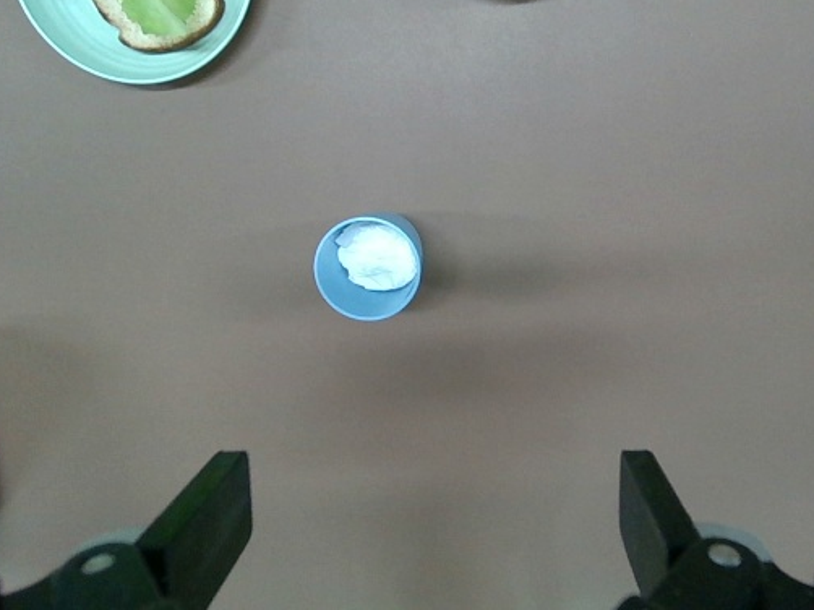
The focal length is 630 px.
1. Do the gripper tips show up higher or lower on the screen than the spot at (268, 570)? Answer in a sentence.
In the image, the gripper tips appear higher than the spot at (268, 570).
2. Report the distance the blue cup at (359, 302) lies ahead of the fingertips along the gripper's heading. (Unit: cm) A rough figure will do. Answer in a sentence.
Along where the gripper points, the separation between its tips and the blue cup at (359, 302) is 33 cm.
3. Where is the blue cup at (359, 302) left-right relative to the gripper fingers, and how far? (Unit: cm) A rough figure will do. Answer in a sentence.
The sideways correction needed to align the end effector with the blue cup at (359, 302) is 8 cm left.
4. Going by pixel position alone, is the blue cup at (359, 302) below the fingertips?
No.
